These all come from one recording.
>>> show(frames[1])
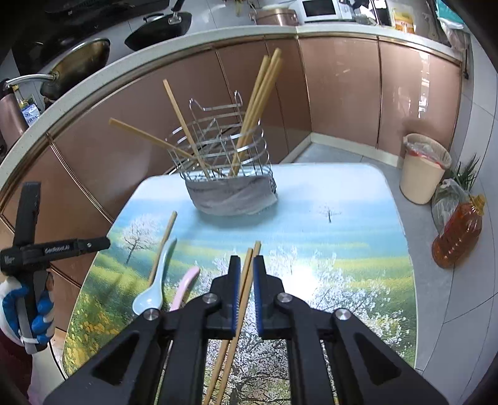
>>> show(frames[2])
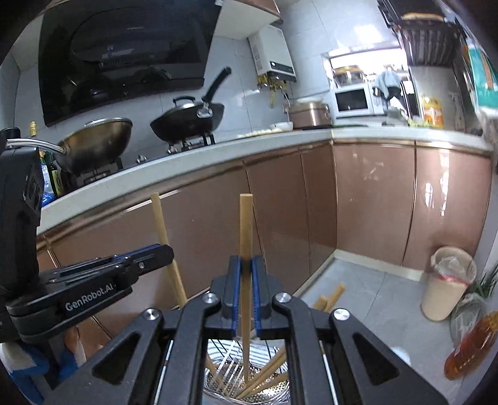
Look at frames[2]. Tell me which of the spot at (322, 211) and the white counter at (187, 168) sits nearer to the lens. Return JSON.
{"answer": "white counter at (187, 168)"}

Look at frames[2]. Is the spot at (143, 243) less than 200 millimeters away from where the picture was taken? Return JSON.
{"answer": false}

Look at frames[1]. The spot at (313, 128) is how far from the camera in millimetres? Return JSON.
{"answer_mm": 1134}

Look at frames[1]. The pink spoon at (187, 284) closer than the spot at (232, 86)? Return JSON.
{"answer": true}

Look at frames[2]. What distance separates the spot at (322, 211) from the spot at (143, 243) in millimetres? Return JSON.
{"answer_mm": 800}

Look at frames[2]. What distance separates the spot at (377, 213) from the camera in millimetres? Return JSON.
{"answer_mm": 824}

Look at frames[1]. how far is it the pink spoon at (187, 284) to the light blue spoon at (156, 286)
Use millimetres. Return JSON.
{"answer_mm": 57}

